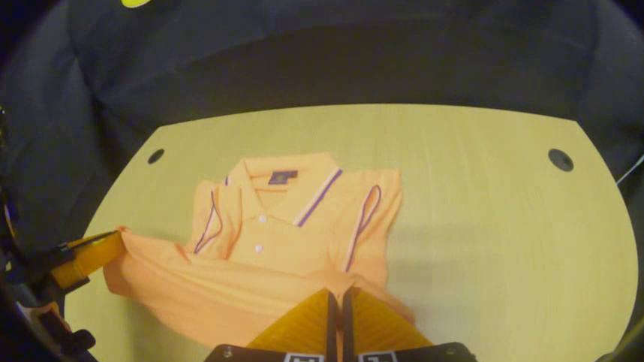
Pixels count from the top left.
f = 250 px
the surface at (241, 157) depth (from camera) = 0.431 m
straight-line distance the surface at (440, 312) to the surface at (476, 297) = 0.042 m
the surface at (440, 312) distance to camera = 0.182 m
the surface at (430, 241) depth = 0.242 m
the surface at (476, 297) distance from viewpoint = 0.181 m
the surface at (534, 105) distance to camera = 0.332 m
the surface at (441, 34) camera depth = 0.302 m
